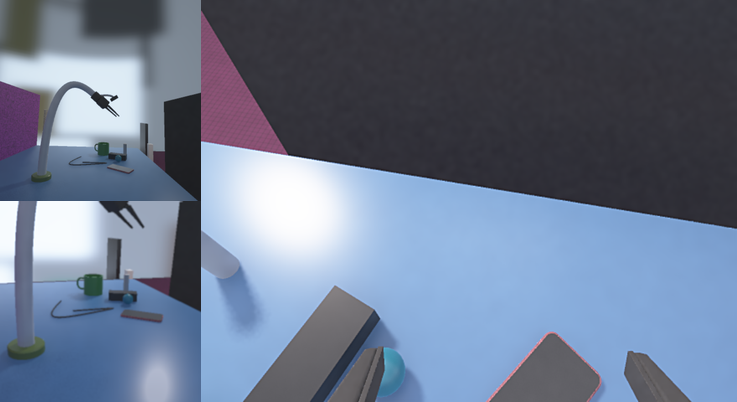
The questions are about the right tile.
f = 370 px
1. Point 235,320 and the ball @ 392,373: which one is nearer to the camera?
ball @ 392,373
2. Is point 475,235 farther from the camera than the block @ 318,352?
yes
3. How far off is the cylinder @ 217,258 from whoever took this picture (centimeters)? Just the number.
38.2
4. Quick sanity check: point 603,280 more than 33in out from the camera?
no
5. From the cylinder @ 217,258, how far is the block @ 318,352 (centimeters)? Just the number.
15.2
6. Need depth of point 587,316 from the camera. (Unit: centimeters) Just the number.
40.5
